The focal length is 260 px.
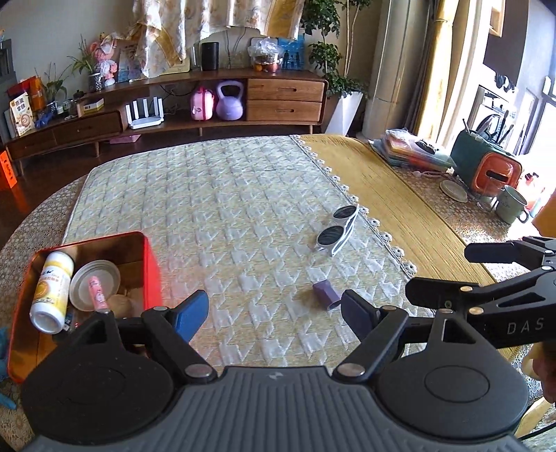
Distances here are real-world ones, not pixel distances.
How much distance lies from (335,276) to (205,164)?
35.2 cm

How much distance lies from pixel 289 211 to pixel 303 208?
0.026 meters

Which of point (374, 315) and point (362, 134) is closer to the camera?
point (374, 315)

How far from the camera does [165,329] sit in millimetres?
79

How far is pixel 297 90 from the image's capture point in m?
1.483

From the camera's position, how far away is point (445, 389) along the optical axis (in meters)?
0.043

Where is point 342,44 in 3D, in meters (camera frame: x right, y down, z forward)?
(0.464, -1.284, 1.402)

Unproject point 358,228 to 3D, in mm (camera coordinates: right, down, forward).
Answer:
(133, -5, 405)

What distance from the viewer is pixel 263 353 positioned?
0.250m

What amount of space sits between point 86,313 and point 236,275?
0.196m

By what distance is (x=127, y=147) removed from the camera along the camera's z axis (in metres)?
1.599

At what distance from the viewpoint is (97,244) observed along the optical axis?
0.269 meters

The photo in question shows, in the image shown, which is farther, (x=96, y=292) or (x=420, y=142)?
(x=420, y=142)

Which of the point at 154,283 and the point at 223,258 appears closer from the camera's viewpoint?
the point at 154,283

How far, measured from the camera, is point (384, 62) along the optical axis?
4.582 ft

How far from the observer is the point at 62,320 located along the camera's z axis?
0.198 metres

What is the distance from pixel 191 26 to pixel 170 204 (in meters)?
1.535
